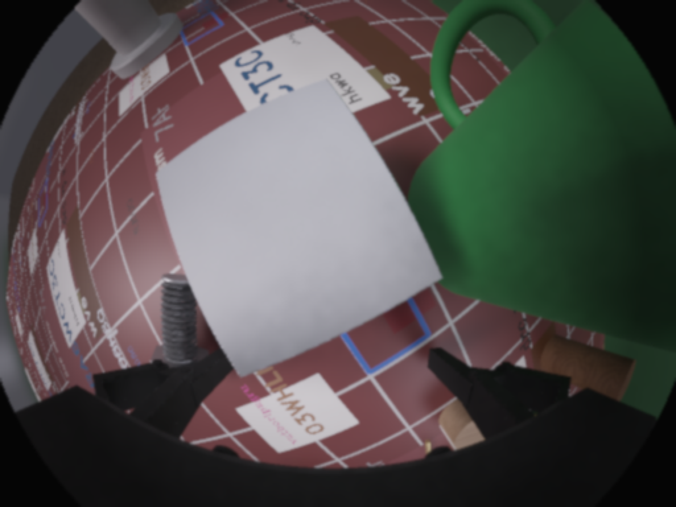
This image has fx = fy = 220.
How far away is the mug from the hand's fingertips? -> 10.7 cm
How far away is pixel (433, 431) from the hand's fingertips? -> 9.2 cm
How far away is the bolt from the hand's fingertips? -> 7.7 cm
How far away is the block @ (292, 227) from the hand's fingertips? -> 8.1 cm
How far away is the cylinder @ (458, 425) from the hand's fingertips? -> 8.5 cm
